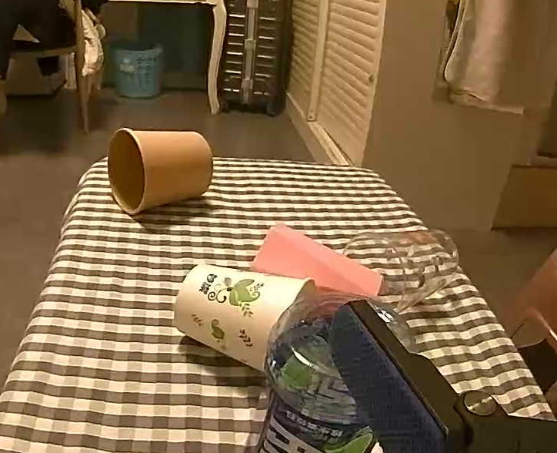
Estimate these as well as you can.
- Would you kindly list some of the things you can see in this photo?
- Paper cups, bottle, pink block, checked cloth, suitcase
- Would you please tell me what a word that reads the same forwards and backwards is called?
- A word that reads the same in both directions is called a palindrome.
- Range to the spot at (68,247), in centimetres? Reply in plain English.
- Depth: 40.1 cm.
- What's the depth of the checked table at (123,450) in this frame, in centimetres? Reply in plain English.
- The checked table at (123,450) sits about 24.2 cm away.
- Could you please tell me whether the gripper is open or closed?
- I can't tell for certain, because only one padded part of the gripper is clearly in view.
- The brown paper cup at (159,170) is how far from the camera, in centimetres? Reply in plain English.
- 44.7 cm, roughly.
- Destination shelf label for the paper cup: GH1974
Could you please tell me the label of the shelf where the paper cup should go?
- GH1974
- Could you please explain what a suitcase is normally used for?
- A suitcase is normally used for carrying clothes and belongings when travelling.
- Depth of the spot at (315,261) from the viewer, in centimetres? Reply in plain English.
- About 34.8 cm from the camera.
